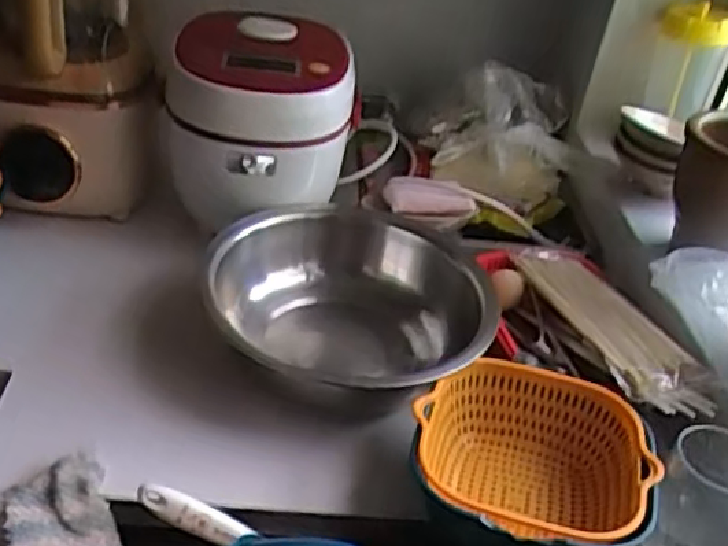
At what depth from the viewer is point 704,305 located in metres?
0.73

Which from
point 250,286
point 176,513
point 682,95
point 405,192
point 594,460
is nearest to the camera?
point 176,513

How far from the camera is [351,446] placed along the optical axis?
0.75 m

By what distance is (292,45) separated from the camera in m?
0.92

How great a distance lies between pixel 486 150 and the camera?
1.07 metres

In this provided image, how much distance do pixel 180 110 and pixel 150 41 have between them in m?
0.12

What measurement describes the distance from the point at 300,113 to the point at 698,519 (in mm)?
520

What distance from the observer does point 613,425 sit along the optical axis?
68.3 centimetres

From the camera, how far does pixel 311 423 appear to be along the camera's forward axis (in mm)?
775

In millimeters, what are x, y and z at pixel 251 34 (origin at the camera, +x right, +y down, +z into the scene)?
(-126, -267, 907)

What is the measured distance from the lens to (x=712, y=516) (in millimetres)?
627

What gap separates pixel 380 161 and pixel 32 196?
44.6 centimetres

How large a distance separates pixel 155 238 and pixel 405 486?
0.44 meters

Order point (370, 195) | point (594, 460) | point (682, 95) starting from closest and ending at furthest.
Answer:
point (594, 460), point (370, 195), point (682, 95)

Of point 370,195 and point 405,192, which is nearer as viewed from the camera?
point 405,192

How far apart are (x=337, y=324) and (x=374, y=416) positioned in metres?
0.17

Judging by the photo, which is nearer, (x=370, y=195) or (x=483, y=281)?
(x=483, y=281)

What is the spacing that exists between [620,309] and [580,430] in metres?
0.15

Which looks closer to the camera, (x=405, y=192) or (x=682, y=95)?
(x=405, y=192)

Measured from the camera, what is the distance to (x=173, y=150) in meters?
0.87

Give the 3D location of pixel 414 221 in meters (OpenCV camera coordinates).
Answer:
(0.056, -0.057, 0.908)

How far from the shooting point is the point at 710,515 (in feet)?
2.06

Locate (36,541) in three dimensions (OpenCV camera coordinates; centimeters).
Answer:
(-23.3, 19.0, 56.9)
